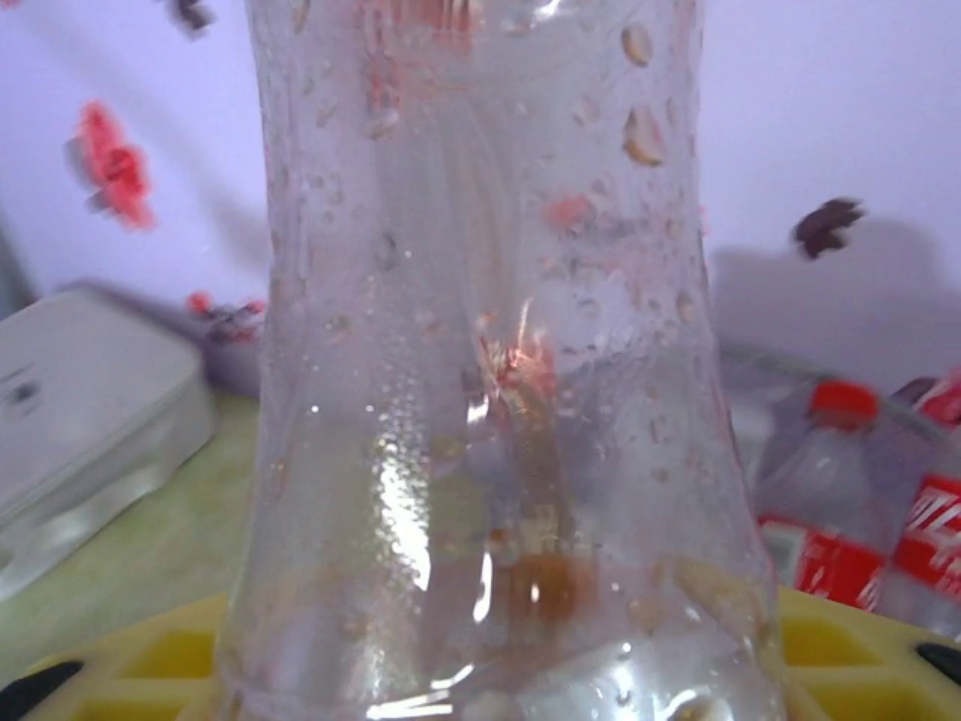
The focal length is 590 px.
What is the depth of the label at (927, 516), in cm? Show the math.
True size ≈ 4.9 cm
Opposite edges: (927, 476), (927, 585)
Size in the image = 585 - 476 = 109 px
Distance = focal length · true size / size in the image = 590 · 4.9 / 109 = 26.5 cm
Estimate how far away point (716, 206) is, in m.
0.376
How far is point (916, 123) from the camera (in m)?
0.315
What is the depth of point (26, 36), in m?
0.480
